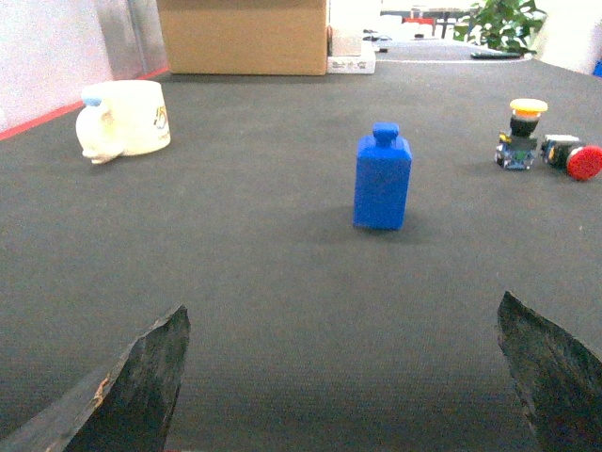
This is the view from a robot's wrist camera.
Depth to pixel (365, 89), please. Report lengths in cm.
92
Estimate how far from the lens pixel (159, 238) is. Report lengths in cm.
35
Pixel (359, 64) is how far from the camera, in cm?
111
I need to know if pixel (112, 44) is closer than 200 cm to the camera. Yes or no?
Yes
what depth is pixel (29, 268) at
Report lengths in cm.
31
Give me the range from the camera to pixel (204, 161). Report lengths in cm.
51
